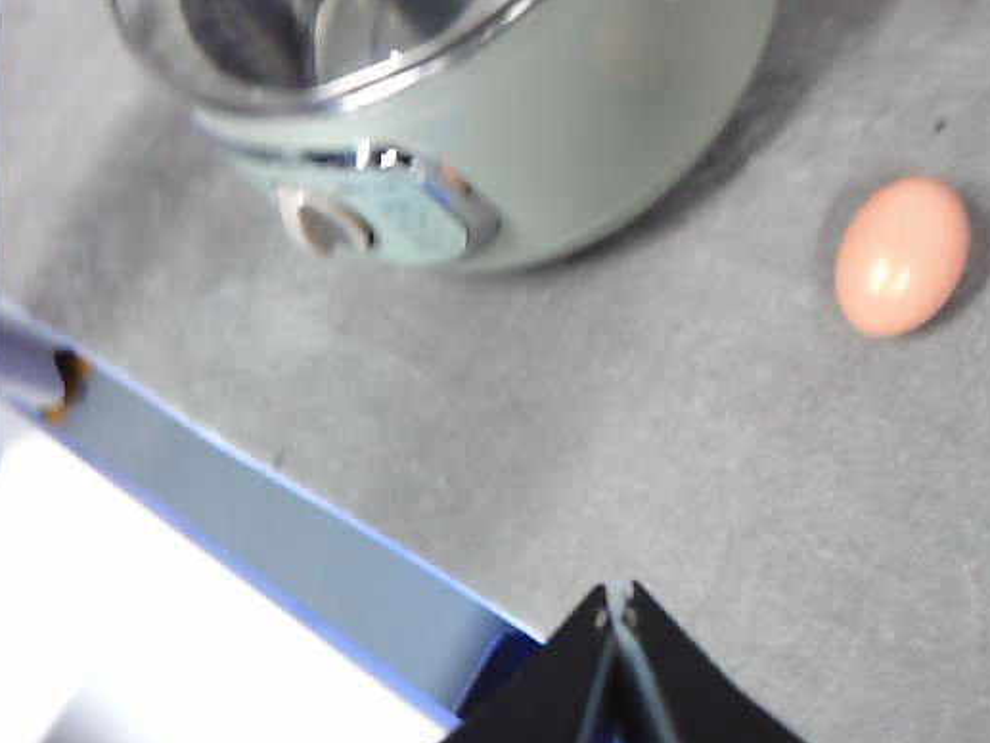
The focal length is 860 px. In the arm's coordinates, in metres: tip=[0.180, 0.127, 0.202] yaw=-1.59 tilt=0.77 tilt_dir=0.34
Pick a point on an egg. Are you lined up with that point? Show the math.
Egg: pixel (904, 257)
Going straight down, the gripper lands at: (792, 687)
Error right in the picture ≈ 0.053 m
Error up in the picture ≈ 0.141 m
Picture right, in the arm's axes = (cos(yaw), sin(yaw)) = (cos(-1.59), sin(-1.59)) = (-0.019, -1.000)
Picture up, in the arm's axes = (-sin(yaw), cos(yaw)) = (1.000, -0.019)
Move = error right × picture right + error up × picture up = 0.053 × (-0.019, -1.000) + 0.141 × (1.000, -0.019) = (0.140, -0.056) m
Goal = tip + move = (0.180, 0.127) + (0.140, -0.056) = (0.320, 0.071) m
Distance to move = √(0.140² + (-0.056)²) = 0.151 m
Lined up (within 0.02 m)? 0.151 ≥ 0.02, so no
